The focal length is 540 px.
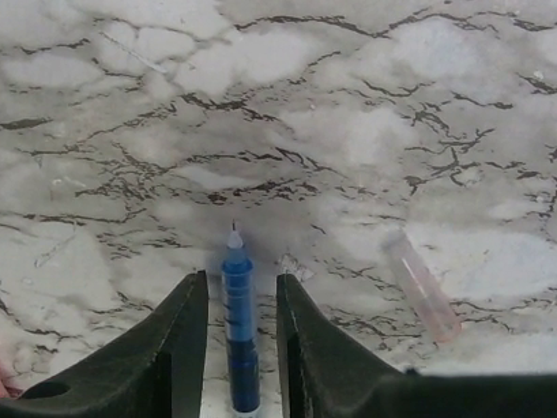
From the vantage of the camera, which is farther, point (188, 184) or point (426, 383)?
point (188, 184)

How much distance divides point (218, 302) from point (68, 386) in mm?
92

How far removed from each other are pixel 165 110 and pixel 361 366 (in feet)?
0.282

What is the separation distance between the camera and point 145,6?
5.01 inches

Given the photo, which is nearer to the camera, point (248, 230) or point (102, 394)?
point (102, 394)

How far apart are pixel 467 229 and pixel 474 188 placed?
0.013 meters

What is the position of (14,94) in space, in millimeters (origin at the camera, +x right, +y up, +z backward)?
(-68, 29, -134)

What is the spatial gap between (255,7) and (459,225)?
83mm

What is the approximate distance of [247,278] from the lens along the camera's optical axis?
0.150m

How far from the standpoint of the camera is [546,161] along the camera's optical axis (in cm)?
14.8

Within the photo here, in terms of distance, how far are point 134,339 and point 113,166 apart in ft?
0.205

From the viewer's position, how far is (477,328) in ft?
0.560

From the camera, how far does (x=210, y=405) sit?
0.590ft

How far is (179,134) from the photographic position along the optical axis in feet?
0.461

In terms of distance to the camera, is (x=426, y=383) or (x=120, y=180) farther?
(x=120, y=180)

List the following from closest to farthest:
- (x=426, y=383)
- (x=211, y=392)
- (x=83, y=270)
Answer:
(x=426, y=383)
(x=83, y=270)
(x=211, y=392)

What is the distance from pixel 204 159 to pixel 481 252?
85mm

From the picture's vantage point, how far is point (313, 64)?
0.135 m

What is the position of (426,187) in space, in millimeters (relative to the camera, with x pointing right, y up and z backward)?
(41, 6, -150)

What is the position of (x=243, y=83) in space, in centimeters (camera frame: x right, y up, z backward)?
(-0.9, 3.2, -13.6)

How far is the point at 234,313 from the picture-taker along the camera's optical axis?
155mm

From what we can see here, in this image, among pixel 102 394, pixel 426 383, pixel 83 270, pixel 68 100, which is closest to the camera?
pixel 426 383

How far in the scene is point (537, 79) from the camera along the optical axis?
13.8 cm
